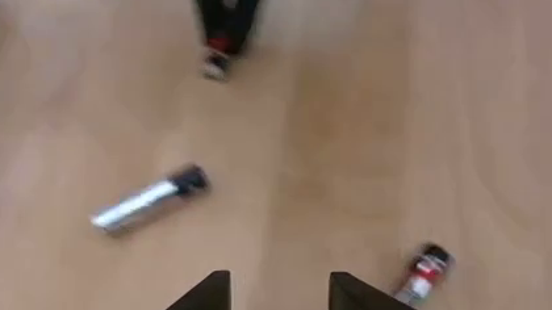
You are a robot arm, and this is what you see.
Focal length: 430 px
Operator: Camera's view: is rightward or leftward the way to push the small dark battery seen at (422, 271) so it ends up touching the silvery battery seen at (147, 200)?
Robot: leftward
Operator: If this image were rotated 180 degrees, on which side of the silvery battery seen at (147, 200) would the small dark battery seen at (422, 271) be, right or left?
Robot: left
Operator: If you cropped rows off the top of the photo one at a time, which of the silvery battery seen at (147, 200) or the small dark battery seen at (422, 271) would disappear first?
Robot: the silvery battery
